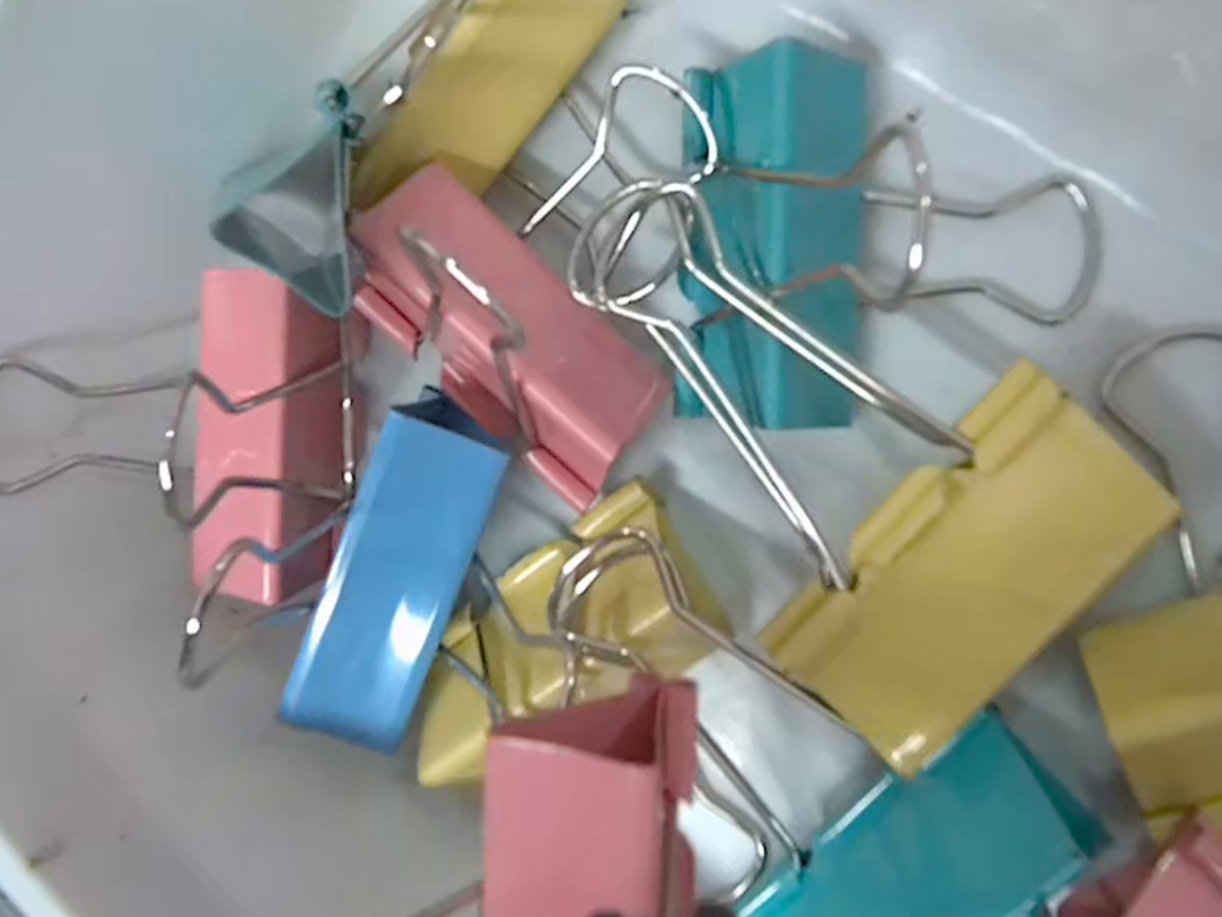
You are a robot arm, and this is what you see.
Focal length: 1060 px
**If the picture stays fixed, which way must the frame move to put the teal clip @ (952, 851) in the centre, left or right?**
right

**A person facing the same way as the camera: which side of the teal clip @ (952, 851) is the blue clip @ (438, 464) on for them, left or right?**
left

